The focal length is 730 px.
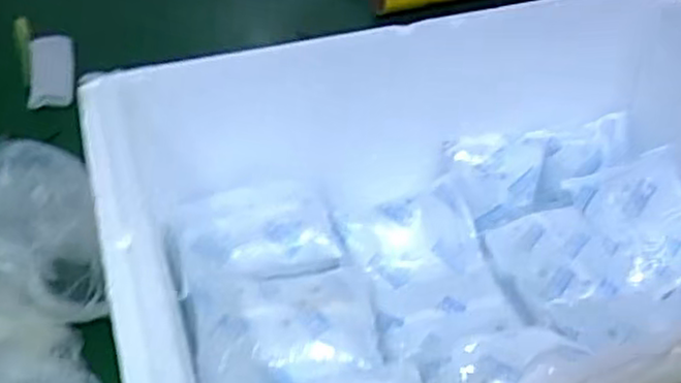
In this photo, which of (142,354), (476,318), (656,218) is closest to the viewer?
(142,354)

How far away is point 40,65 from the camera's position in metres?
1.231

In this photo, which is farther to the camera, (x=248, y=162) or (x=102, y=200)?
(x=248, y=162)

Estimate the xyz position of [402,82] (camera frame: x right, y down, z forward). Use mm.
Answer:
(65, -109, 748)

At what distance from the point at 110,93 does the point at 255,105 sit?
132 mm

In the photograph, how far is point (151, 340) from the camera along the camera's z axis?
431mm

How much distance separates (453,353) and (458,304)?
0.105 metres

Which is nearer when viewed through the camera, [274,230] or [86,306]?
[274,230]

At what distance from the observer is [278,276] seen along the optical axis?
65.0 centimetres

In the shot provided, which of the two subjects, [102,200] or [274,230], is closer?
[102,200]

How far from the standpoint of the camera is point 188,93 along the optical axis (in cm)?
68.0

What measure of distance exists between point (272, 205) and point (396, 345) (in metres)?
0.175

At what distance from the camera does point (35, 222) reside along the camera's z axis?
882mm

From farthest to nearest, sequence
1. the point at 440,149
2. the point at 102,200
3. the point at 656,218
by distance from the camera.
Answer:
the point at 440,149
the point at 656,218
the point at 102,200

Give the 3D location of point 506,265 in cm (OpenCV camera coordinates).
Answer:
(16.6, 7.5, 70.9)

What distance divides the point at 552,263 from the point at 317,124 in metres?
0.272

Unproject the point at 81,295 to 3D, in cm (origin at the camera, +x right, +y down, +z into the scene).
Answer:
(-28.5, 11.9, 82.9)

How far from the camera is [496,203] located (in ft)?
2.608

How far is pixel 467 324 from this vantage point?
642mm

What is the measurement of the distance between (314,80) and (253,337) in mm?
266

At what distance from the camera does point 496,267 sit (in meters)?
0.709

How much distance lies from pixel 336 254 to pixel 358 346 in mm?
103

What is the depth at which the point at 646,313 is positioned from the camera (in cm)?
64.2
